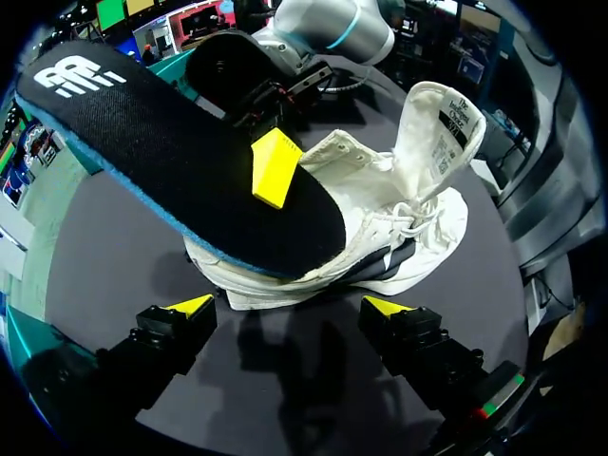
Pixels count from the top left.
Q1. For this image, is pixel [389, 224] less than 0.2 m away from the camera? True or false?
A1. True

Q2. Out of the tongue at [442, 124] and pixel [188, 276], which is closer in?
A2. tongue at [442, 124]

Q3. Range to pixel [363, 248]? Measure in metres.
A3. 0.12

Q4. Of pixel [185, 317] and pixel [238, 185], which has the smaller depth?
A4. pixel [185, 317]

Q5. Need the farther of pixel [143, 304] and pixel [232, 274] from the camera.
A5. pixel [143, 304]

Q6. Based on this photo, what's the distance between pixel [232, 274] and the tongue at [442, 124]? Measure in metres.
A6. 0.17

